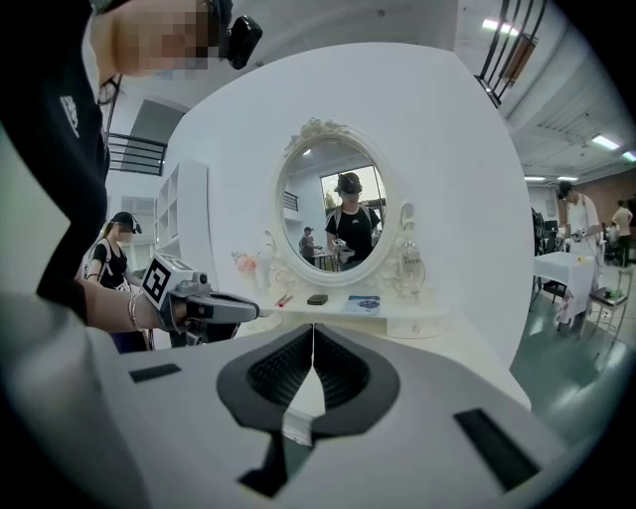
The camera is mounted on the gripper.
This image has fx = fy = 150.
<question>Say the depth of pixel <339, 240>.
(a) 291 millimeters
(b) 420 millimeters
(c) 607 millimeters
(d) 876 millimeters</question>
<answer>c</answer>
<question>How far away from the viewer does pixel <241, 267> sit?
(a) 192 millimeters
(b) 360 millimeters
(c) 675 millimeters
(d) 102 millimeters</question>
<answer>c</answer>
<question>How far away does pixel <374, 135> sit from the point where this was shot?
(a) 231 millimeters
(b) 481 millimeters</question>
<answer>b</answer>
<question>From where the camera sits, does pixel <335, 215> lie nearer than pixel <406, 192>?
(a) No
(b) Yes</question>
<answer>a</answer>
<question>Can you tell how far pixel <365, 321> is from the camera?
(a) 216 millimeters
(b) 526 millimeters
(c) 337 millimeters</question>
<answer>b</answer>
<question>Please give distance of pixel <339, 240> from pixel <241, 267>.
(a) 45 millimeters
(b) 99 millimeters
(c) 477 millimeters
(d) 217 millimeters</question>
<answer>c</answer>
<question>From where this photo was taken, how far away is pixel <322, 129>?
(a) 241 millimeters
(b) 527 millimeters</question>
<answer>b</answer>
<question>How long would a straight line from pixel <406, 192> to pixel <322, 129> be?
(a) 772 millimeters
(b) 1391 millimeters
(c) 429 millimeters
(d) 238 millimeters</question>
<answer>c</answer>
